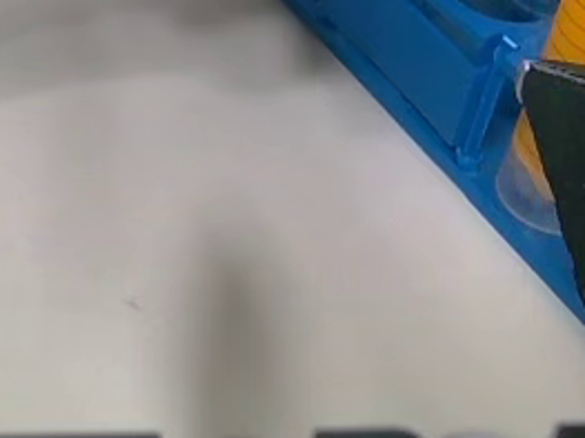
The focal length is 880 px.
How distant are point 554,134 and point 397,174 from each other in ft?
0.490

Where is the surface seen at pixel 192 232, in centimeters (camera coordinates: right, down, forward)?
(-2.6, 0.3, 23.0)

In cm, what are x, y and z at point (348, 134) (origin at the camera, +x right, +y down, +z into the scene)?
(1.6, -2.5, 25.9)

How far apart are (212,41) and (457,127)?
8.6 cm

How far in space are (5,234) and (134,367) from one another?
0.051m

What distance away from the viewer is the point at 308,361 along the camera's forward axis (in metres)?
0.209

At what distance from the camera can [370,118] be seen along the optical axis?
0.867 feet

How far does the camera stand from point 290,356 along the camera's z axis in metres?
0.209

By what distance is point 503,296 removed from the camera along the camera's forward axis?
22.7cm

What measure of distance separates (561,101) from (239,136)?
6.34 inches

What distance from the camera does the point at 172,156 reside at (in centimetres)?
24.7

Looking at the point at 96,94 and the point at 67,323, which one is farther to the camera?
the point at 96,94

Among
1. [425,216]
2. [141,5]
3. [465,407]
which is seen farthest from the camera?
[141,5]

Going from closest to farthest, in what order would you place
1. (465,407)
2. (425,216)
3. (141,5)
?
(465,407), (425,216), (141,5)

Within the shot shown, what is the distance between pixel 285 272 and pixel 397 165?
0.050 m

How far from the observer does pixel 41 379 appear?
198 millimetres

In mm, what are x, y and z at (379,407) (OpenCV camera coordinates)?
(18, 40, 204)

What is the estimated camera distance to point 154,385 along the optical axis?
0.200m

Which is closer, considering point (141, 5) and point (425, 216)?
point (425, 216)

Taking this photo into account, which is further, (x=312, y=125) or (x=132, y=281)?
(x=312, y=125)

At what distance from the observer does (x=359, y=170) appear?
9.87 inches

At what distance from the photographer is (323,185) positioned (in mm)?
245

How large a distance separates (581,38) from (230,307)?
9.9 centimetres
